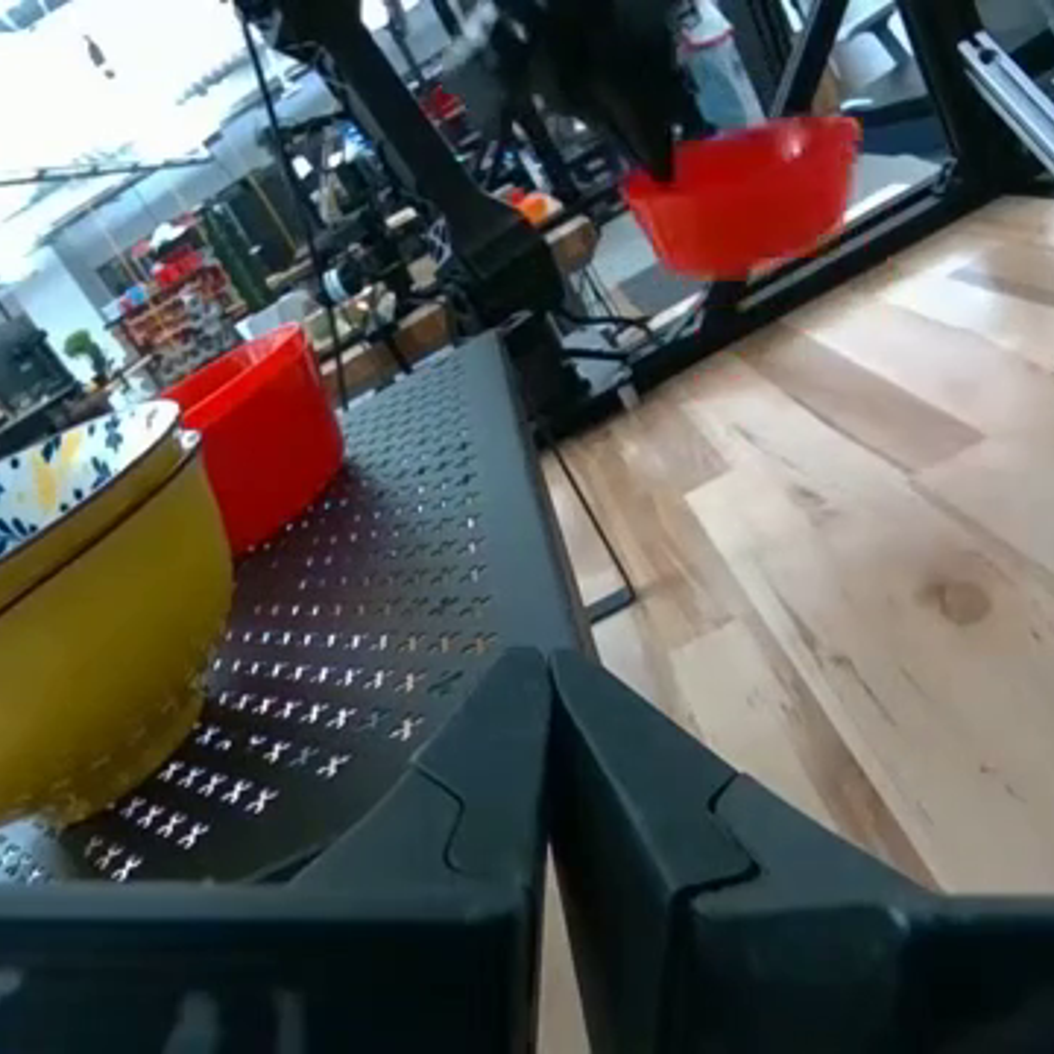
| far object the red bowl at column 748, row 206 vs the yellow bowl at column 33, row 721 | the red bowl |
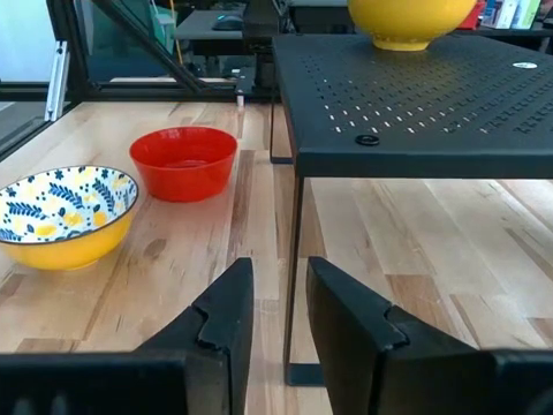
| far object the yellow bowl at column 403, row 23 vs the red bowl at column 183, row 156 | the red bowl |
